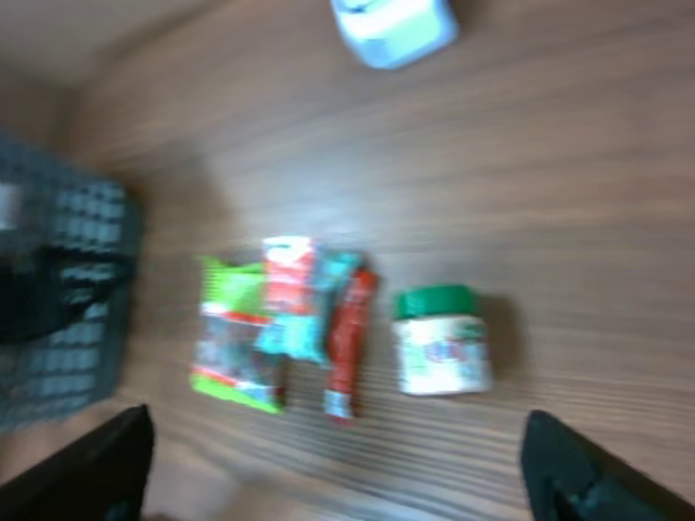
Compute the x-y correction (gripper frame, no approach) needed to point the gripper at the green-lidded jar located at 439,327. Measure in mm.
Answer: The gripper should go 76 mm right and 124 mm down.
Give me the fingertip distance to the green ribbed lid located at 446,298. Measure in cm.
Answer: It's 27.9 cm.
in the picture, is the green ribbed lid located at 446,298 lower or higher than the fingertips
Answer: In the picture, the green ribbed lid located at 446,298 appears higher than the fingertips.
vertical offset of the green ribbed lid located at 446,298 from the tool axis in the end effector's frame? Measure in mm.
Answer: Move 106 mm down.
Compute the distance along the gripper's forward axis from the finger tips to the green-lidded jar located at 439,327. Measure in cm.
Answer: 23.2 cm from the fingertips.
